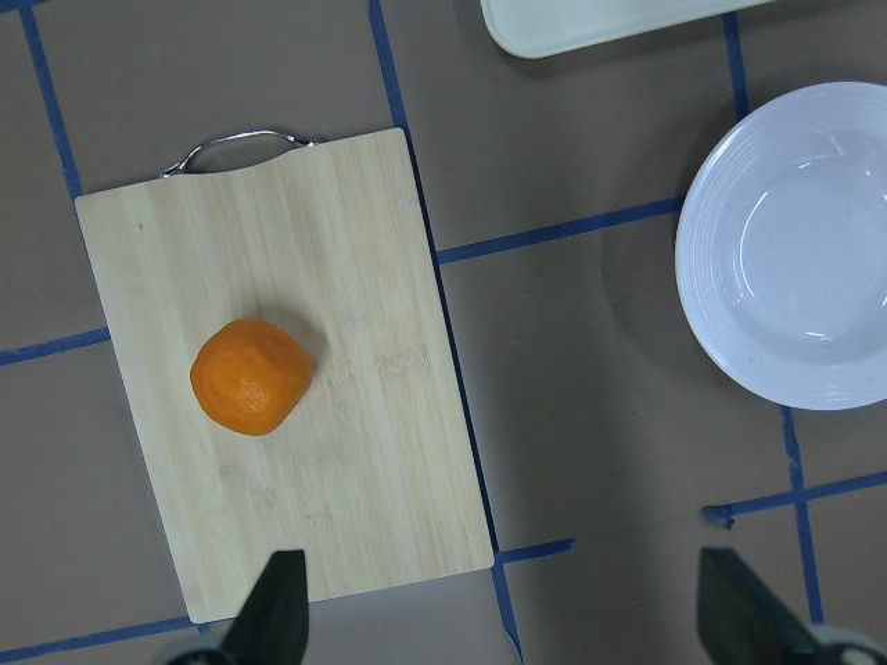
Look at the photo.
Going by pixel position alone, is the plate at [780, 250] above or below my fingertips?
Above
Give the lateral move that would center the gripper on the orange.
14.1 cm to the left
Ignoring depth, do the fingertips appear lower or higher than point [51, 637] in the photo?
Higher
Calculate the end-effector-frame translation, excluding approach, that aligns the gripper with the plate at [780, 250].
22.7 cm to the right, 8.4 cm up
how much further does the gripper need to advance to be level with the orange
25.6 cm
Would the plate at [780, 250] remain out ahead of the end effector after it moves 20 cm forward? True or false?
True
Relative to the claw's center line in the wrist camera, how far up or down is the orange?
0.6 cm up
